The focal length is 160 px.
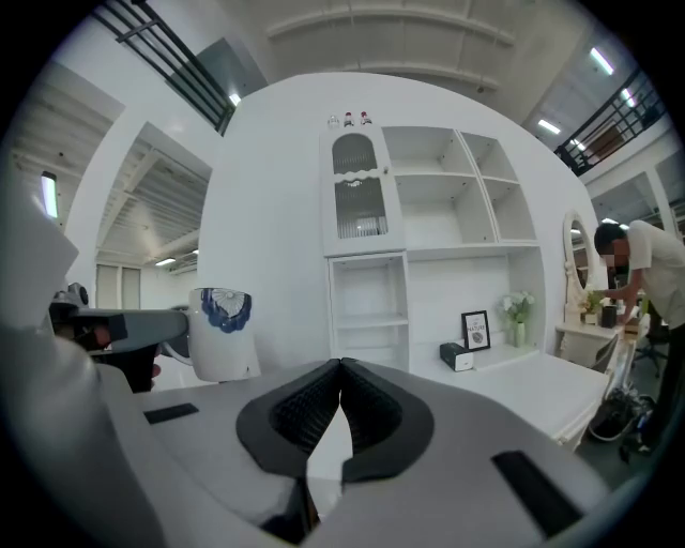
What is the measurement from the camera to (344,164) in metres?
0.60

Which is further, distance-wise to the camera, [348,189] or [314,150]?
[314,150]

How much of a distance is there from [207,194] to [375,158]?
4.678 feet

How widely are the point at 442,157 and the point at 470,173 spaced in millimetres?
312

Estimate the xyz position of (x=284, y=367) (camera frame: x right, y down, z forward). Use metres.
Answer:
(-0.333, 0.526, 0.814)

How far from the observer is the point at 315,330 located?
0.81m

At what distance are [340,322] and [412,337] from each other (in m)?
0.27

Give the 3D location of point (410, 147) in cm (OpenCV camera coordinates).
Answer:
(37.5, -71.1, 72.2)

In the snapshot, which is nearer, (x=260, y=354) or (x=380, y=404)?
(x=380, y=404)

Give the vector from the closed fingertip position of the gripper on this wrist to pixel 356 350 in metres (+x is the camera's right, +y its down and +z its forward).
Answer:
(0.077, 0.327, 0.660)

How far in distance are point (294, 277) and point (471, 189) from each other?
989 mm

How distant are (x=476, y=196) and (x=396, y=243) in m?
0.48

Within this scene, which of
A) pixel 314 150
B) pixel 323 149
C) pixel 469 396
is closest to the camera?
pixel 469 396

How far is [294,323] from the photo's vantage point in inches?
32.66

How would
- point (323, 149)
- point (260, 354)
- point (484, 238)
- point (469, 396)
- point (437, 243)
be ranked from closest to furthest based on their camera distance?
1. point (469, 396)
2. point (484, 238)
3. point (323, 149)
4. point (437, 243)
5. point (260, 354)

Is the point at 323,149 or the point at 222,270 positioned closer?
the point at 323,149

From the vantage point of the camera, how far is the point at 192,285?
2.37 meters

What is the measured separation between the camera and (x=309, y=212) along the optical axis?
88.4cm

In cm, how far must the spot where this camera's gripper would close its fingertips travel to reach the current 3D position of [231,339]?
10.5

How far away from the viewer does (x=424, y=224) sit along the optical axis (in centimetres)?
78.2

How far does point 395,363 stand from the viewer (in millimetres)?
689

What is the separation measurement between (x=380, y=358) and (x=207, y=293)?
31.37 inches

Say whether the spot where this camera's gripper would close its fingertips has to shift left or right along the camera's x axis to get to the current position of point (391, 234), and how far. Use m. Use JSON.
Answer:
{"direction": "right", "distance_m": 0.176}

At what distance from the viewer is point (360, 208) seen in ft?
1.89

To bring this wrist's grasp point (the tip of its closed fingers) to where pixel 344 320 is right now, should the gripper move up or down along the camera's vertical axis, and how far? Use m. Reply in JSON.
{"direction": "down", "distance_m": 0.137}

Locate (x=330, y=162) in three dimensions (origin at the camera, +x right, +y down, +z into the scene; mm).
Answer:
(-55, -487, 613)

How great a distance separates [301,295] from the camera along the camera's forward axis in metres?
0.84
